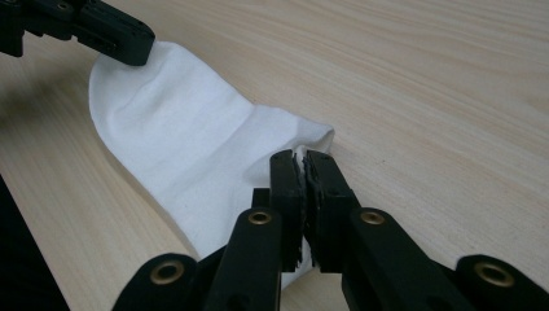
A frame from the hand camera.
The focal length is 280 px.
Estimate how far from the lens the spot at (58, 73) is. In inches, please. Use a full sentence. The distance between the lens and the spot at (58, 73) is 9.7 in.
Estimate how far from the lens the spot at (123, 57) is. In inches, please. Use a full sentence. The distance between the lens and the spot at (123, 57) is 7.1 in.
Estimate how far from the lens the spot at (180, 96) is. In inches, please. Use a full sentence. The distance between the lens and the spot at (180, 96) is 7.2 in.
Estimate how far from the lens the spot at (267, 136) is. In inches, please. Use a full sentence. The distance between the lens and the spot at (267, 136) is 6.4 in.
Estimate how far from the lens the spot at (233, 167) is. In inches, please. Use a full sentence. The distance between the lens and the spot at (233, 167) is 6.3 in.
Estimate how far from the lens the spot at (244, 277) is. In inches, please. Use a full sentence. The distance between the lens and the spot at (244, 277) is 2.0 in.
